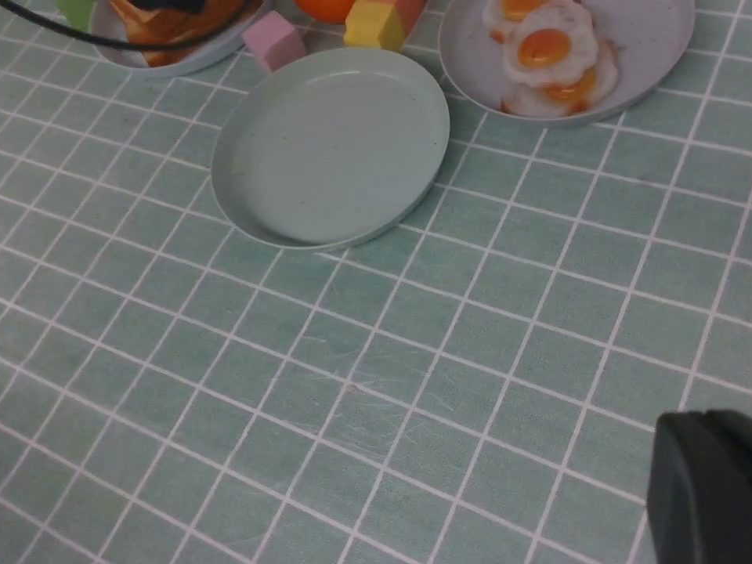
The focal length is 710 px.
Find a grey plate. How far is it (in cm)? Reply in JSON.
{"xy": [330, 150], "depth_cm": 54.7}
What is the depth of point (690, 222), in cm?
45.0
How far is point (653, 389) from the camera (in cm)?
40.6
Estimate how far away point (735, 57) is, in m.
0.501
